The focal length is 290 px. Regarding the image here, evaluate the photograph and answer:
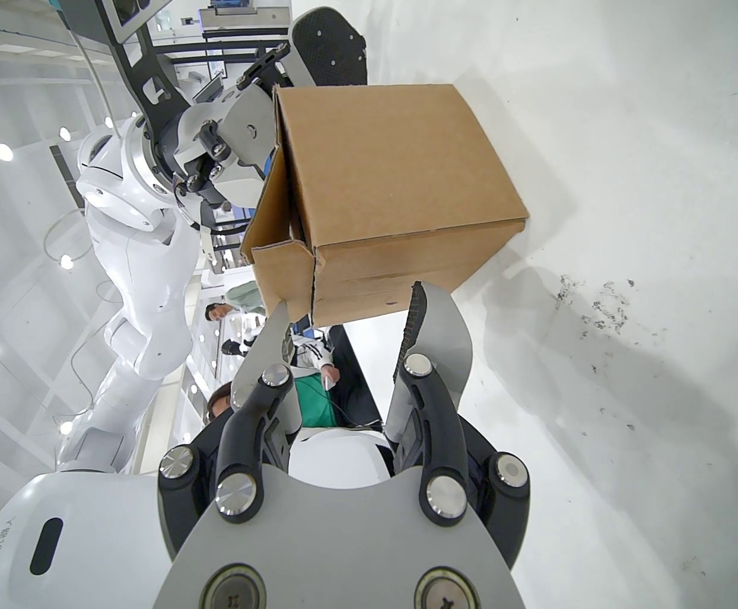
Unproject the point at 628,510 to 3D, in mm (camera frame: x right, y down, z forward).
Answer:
(83, 66, 88)

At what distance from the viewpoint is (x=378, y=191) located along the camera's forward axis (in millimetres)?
98

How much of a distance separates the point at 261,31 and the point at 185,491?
14.774 feet

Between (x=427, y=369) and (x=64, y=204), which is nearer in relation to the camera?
(x=427, y=369)

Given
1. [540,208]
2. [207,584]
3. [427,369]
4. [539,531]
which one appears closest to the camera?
[207,584]

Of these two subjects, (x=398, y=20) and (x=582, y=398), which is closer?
(x=582, y=398)

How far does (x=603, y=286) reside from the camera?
8.7 centimetres

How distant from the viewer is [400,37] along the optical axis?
163mm

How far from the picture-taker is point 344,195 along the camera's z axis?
9.4 cm

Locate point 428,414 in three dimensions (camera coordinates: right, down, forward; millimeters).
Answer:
(14, 29, 73)

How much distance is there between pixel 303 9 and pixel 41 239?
4.881m

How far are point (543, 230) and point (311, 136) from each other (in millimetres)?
91

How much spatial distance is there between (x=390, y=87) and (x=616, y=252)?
4.24 inches

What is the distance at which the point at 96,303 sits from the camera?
3840mm

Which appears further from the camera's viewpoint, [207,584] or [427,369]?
[427,369]

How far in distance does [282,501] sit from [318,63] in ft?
0.764

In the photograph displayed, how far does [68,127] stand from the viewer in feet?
11.114

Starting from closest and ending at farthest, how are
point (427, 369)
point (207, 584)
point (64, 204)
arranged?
point (207, 584)
point (427, 369)
point (64, 204)

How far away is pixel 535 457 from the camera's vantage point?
0.126 metres

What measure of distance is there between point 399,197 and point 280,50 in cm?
15.6

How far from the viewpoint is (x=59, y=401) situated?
331.3 centimetres

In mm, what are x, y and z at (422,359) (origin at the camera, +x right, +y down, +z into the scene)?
(14, 17, 84)

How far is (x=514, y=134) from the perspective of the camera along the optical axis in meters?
0.106
